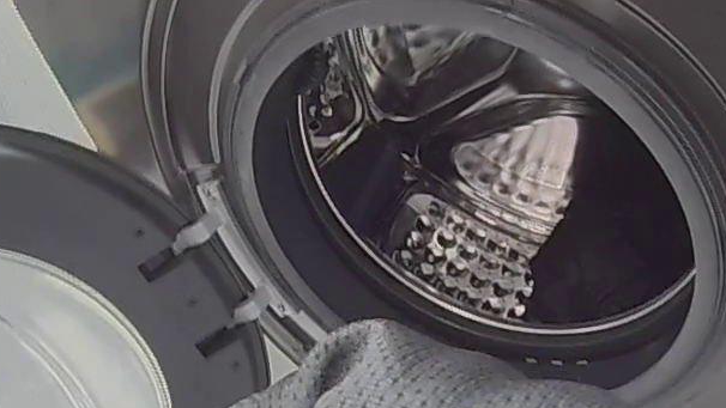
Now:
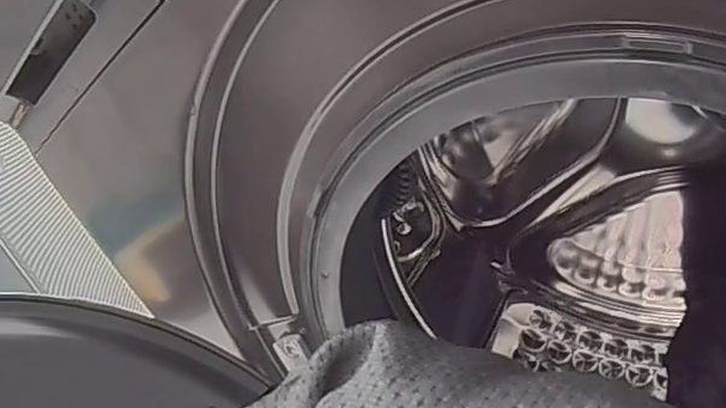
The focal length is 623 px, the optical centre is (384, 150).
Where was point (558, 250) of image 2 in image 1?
[462, 153]
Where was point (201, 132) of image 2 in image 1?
[161, 6]
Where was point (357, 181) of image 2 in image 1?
[274, 59]
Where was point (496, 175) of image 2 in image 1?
[416, 77]
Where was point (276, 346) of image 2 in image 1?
[199, 189]
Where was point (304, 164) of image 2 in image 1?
[237, 41]
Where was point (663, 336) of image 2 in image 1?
[535, 242]
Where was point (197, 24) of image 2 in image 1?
out of view
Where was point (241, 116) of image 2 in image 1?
out of view
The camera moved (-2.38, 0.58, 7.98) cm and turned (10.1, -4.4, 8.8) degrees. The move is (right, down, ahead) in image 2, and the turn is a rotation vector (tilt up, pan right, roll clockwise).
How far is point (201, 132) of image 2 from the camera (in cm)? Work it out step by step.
Same point in image 1: (161, 6)
Lens distortion: too large to triangulate
Estimated depth: about 29.9 cm
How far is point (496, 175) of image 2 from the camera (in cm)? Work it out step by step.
Same point in image 1: (416, 77)
Lens distortion: small
Without the rotation = (416, 77) rotated by (-10.1, 4.4, -8.8) degrees = (461, 179)
Disparity in x = 461 - 496 = -35 px
Pixels from centre = 461 - 384 = 77 px
Depth = (focal length * move right - pixels from centre * move ahead) / disparity = (623 * (-2.38) - 77 * 7.98) / (-35) = (-1482.74 - 614.46) / (-35) = -2097.2 / (-35) = 59.9 cm
